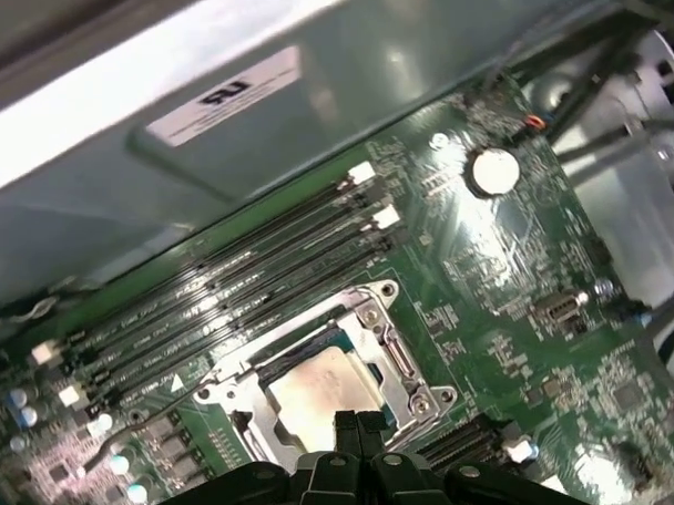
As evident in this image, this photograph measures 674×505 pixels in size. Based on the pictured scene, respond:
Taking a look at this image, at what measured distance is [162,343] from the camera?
7.51 inches

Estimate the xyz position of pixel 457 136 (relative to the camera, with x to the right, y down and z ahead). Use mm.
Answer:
(53, -51, 197)

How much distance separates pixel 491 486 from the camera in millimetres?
97

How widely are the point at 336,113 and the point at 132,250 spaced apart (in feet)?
0.343

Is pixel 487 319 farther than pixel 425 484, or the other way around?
pixel 487 319

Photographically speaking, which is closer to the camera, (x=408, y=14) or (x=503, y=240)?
(x=408, y=14)

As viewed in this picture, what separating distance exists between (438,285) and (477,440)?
72 mm

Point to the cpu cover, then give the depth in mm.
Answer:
(406, 368), 193 mm

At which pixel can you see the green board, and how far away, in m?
[499,290], 0.200 m

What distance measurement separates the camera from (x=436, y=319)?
0.651 ft

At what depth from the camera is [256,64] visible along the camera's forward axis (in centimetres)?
7.7

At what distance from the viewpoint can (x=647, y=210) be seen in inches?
8.53

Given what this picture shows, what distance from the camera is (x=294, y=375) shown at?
0.187 metres

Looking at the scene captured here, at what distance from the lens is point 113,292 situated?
0.189 meters

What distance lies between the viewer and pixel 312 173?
0.193 meters

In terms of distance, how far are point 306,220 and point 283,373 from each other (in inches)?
2.64

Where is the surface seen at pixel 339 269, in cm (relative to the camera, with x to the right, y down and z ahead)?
(0.1, 0.8, 19.3)

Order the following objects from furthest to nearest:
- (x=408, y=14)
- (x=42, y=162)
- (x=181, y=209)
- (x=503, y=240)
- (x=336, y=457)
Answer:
(x=503, y=240) → (x=181, y=209) → (x=336, y=457) → (x=408, y=14) → (x=42, y=162)
